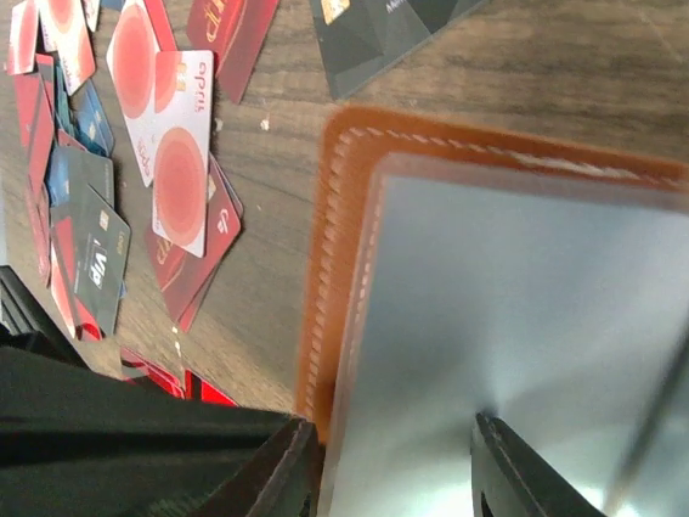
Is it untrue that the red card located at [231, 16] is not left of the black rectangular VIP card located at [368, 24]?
yes
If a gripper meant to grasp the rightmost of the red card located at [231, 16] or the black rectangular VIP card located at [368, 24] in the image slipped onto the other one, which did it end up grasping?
the red card
